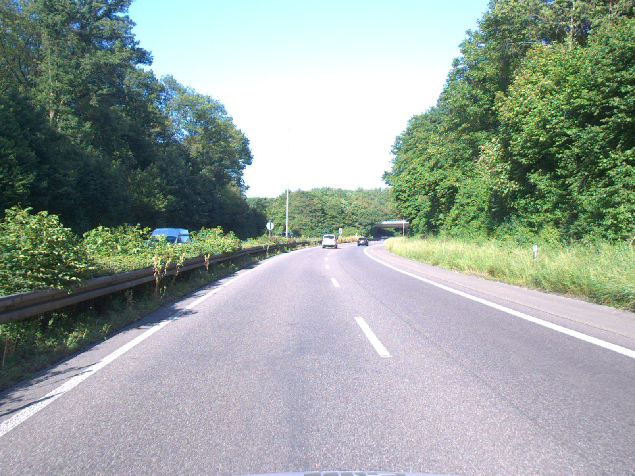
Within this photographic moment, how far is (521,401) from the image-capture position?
6.27m

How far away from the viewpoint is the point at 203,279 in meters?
21.2

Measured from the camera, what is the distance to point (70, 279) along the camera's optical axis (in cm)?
890

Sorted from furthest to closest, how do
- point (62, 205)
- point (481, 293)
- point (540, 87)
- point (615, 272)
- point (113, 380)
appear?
point (62, 205) > point (540, 87) > point (481, 293) > point (615, 272) > point (113, 380)

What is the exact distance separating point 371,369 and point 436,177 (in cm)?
4901

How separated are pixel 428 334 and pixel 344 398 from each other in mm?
4502

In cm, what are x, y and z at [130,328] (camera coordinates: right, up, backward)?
(-309, -142, -1063)

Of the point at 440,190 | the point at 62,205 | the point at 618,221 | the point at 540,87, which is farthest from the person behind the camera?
the point at 440,190

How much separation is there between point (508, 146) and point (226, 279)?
1875 centimetres

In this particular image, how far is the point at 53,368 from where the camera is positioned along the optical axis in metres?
7.36

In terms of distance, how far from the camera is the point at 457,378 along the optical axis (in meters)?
7.18

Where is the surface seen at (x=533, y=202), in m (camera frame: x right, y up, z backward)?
(10.76, 1.67, -31.88)

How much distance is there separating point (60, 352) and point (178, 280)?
11349 mm

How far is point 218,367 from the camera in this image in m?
7.57

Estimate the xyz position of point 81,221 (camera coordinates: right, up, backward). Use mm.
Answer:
(-20562, 1374, -55983)

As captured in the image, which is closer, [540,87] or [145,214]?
[540,87]

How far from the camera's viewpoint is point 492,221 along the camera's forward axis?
41.2 metres

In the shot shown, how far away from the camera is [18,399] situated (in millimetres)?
5946

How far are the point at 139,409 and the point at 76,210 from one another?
179 ft

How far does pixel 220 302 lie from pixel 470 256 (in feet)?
66.5

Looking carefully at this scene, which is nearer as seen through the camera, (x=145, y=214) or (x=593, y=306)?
(x=593, y=306)

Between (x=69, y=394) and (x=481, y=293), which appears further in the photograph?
(x=481, y=293)

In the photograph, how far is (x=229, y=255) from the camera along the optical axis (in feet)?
93.2
